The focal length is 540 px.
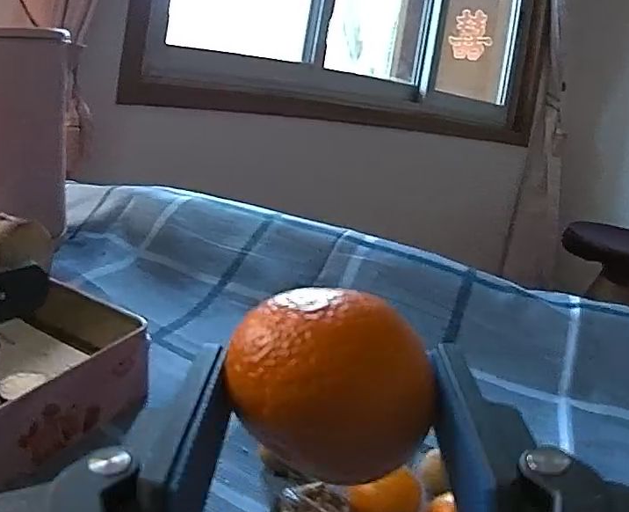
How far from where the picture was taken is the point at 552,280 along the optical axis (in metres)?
2.428

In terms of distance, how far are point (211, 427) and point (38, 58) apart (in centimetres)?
47.4

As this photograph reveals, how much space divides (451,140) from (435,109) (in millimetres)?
142

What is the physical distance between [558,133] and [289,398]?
2.559m

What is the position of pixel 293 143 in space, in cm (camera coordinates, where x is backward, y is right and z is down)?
(-157.1, -6.2, -33.1)

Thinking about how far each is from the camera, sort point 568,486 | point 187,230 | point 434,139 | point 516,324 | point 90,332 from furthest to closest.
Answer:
point 434,139, point 187,230, point 516,324, point 90,332, point 568,486

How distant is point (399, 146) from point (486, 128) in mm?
534

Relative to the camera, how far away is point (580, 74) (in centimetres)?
237.5

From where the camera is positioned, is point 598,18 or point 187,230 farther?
point 598,18

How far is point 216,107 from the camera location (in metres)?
1.374

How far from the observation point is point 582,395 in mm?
387

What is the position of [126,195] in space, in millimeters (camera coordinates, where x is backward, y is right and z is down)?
(-587, -216, -67)

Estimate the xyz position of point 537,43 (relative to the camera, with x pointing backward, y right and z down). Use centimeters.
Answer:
(-220.5, 103.6, -97.4)

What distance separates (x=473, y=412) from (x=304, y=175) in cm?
157.2

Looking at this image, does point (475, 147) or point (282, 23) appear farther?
point (475, 147)

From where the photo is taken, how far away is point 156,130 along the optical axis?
4.245 ft

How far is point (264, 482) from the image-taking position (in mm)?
270

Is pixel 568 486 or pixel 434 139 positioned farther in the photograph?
pixel 434 139

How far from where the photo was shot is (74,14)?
0.975 meters

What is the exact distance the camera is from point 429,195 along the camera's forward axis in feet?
6.711

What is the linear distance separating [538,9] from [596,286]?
128.5 centimetres

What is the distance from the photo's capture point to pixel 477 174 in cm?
219.6

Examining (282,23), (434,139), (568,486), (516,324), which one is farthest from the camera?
(434,139)
